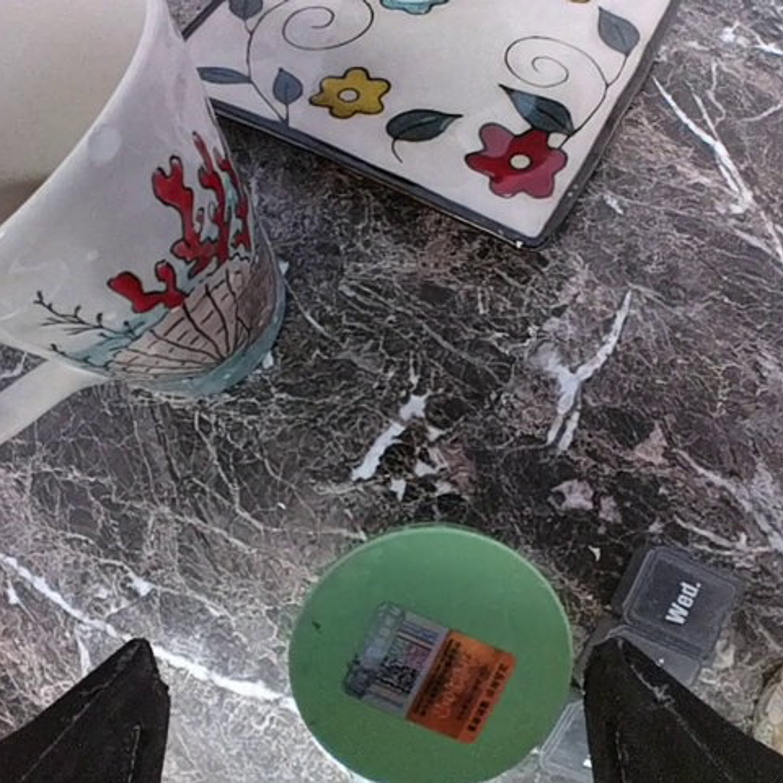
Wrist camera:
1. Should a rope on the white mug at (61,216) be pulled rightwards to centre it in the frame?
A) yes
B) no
A
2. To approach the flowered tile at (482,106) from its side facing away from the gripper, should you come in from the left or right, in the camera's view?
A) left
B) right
B
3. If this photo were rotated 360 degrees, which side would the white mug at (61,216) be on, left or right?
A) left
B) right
A
